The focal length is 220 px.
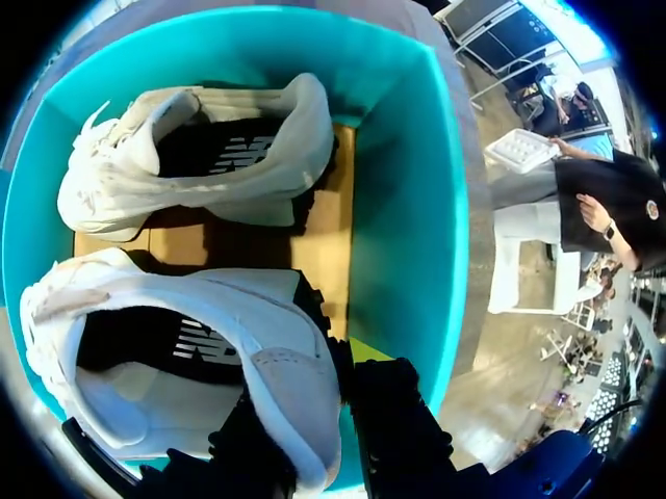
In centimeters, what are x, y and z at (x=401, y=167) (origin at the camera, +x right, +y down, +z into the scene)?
(4.7, -5.9, 13.5)

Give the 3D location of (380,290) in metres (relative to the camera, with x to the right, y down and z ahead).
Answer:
(0.036, 0.026, 0.157)

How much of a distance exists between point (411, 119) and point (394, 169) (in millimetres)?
40

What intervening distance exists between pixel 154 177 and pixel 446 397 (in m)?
1.97

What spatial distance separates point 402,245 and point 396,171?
0.173 ft

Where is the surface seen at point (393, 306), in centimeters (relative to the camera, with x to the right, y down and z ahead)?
(4.1, 3.4, 13.8)

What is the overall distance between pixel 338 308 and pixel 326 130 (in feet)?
0.53

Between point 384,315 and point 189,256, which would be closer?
point 384,315

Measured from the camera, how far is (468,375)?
135.5cm

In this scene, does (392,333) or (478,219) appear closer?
(392,333)

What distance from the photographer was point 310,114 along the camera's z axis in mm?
87

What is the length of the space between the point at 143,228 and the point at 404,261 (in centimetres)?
23.7

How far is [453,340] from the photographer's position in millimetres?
91

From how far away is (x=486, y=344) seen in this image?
1397mm

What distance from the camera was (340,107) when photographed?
0.584ft

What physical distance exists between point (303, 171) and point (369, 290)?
10.6cm

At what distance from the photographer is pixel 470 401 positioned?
1410mm

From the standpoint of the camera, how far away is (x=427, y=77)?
96 mm

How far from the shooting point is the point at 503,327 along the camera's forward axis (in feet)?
4.81

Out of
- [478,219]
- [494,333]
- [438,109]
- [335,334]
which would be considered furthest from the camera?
[494,333]

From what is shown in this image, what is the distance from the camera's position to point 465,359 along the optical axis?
0.932 ft

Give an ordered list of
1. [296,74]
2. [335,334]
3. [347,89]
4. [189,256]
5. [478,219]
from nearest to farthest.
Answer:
[296,74] < [347,89] < [189,256] < [335,334] < [478,219]

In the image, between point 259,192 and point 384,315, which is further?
point 384,315
